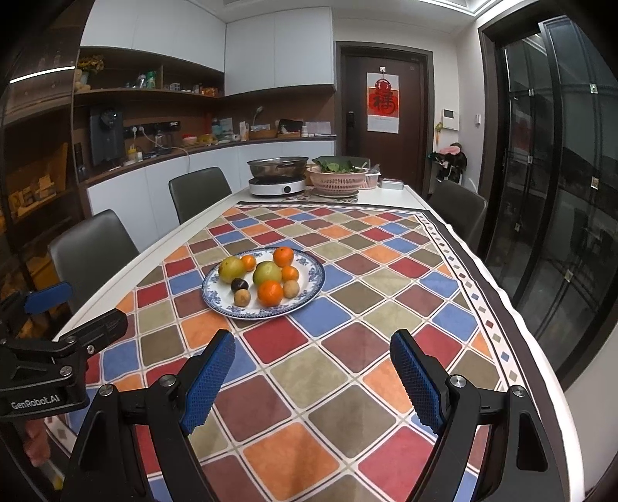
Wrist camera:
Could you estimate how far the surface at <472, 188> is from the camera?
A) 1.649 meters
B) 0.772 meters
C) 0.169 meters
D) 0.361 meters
A
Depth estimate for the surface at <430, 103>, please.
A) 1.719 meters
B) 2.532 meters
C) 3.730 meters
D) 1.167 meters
A
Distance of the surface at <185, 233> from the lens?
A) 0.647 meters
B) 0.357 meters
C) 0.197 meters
A
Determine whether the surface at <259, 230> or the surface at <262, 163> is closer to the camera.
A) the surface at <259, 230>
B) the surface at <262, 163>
A
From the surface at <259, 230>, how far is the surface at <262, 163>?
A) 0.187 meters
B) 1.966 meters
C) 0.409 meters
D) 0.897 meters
C
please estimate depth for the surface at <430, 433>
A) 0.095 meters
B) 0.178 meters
B
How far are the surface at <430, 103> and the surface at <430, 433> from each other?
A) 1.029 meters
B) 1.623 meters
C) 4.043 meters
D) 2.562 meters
D
